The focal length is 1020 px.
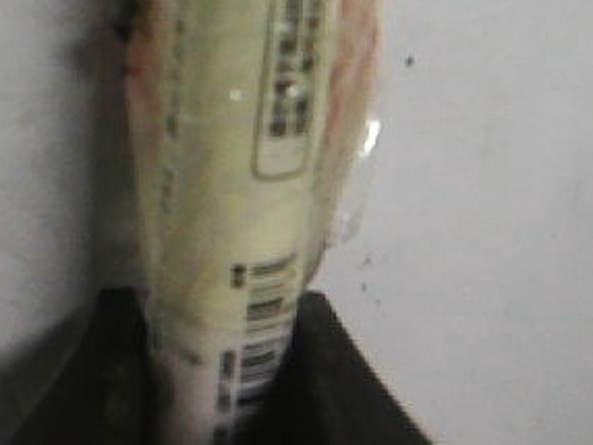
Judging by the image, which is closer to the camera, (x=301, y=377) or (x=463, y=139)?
(x=301, y=377)

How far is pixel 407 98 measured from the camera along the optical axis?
0.129 metres

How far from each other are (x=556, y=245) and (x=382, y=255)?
0.089ft

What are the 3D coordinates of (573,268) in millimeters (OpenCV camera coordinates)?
(39, 6, 152)

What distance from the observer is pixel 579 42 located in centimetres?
13.5

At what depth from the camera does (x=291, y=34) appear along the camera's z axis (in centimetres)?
8.7

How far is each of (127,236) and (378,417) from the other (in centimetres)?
4.3

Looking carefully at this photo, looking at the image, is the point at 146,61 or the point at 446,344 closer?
the point at 146,61

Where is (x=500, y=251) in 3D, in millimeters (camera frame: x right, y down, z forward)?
(28, 4, 146)

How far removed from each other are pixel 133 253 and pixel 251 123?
0.039 meters

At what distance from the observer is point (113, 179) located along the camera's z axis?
0.385 feet

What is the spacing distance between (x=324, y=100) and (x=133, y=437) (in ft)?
0.110

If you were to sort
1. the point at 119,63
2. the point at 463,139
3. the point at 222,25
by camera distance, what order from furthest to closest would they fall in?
the point at 463,139 > the point at 119,63 > the point at 222,25

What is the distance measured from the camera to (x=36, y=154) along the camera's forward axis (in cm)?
11.3

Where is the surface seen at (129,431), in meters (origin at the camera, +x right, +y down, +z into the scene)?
(-0.014, 0.017, 0.086)

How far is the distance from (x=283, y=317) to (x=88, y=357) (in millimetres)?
19

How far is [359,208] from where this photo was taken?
0.438 ft

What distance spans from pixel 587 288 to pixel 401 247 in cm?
3.3

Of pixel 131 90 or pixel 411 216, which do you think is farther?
pixel 411 216

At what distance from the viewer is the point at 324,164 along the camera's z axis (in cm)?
11.7

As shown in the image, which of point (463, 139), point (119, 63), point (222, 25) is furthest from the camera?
point (463, 139)

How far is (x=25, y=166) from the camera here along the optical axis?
0.113 m

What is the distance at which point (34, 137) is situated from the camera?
0.367 feet
